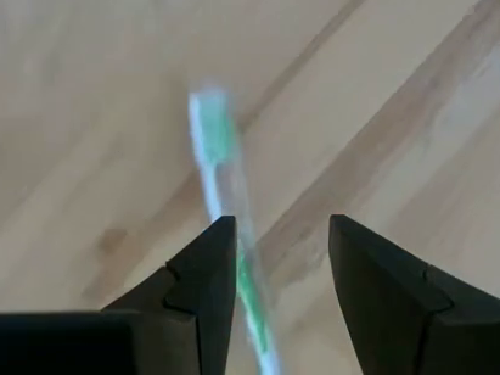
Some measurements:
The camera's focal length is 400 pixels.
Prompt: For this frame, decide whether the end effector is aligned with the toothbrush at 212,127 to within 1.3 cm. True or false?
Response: False.

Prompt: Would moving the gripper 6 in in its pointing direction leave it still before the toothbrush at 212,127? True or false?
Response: False.

